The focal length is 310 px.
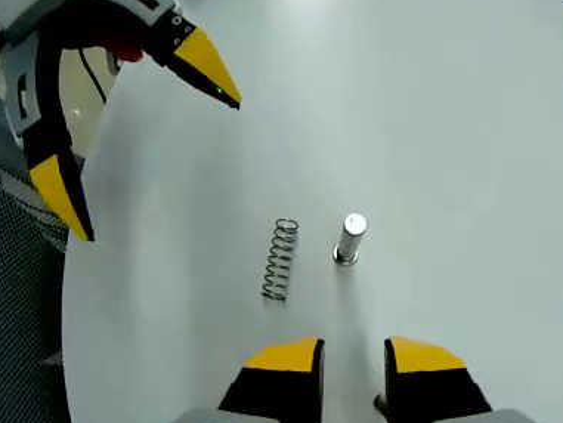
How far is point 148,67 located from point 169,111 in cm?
8.8

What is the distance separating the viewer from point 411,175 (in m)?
0.222

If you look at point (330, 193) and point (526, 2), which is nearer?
point (330, 193)

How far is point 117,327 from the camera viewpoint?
19.6 cm

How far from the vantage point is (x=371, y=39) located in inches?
11.52

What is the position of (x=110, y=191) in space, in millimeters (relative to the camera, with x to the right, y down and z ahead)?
(-150, -14, 241)

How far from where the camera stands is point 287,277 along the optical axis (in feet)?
0.654

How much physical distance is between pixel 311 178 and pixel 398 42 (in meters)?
0.200

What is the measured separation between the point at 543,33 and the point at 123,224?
0.617m

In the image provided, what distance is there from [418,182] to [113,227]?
0.801 feet

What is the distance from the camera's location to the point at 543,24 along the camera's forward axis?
0.320 meters

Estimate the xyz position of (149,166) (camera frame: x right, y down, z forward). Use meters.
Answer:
(-0.113, -0.035, 0.247)

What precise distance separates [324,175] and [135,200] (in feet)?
0.502

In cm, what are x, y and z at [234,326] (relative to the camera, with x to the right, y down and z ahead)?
(-3.3, 7.3, 19.1)

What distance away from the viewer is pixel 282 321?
0.190 metres

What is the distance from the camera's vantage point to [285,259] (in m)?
0.205

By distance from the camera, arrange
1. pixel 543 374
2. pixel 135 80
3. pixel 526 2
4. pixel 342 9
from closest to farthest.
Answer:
pixel 543 374 < pixel 135 80 < pixel 342 9 < pixel 526 2

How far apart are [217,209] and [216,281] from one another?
52 millimetres

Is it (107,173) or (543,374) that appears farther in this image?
(107,173)

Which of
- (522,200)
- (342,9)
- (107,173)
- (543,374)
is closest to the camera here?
(543,374)

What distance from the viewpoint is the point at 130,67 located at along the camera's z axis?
1.012ft

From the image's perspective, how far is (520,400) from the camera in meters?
0.143
